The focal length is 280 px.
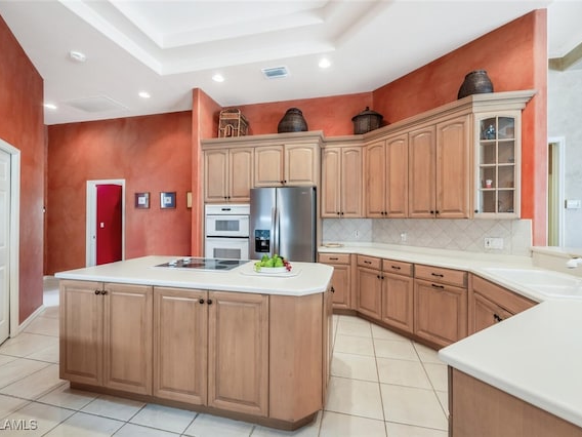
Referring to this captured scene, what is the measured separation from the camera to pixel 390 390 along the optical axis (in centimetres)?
212

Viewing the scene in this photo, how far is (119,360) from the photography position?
1.94m

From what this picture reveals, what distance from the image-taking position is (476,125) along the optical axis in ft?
8.71

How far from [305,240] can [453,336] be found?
73.3 inches

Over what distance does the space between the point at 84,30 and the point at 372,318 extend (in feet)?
14.4

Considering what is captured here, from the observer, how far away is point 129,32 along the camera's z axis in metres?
2.98

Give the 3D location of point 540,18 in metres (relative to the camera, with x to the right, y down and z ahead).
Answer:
(2.27, -1.81, 2.49)

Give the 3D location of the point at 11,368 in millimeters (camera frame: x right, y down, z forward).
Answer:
(-2426, 1305, 2434)

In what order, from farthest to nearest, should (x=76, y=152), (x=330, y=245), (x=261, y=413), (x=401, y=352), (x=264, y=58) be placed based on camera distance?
(x=76, y=152), (x=330, y=245), (x=264, y=58), (x=401, y=352), (x=261, y=413)

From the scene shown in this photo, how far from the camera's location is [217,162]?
4.04m

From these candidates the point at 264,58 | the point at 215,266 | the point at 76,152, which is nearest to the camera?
the point at 215,266

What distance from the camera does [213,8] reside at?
279cm

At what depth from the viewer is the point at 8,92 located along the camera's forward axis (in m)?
2.89

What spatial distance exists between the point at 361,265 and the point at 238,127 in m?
2.66

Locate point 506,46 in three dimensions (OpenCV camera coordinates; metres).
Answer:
(2.11, -1.68, 2.69)

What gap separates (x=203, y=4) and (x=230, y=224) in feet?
8.09

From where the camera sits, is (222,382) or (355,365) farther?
(355,365)

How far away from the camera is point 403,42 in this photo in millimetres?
2932

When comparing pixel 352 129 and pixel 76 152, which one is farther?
pixel 76 152

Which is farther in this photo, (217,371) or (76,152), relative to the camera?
(76,152)

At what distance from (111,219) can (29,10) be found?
13.5 feet

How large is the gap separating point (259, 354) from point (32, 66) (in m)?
4.34

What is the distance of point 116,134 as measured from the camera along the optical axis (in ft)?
17.1
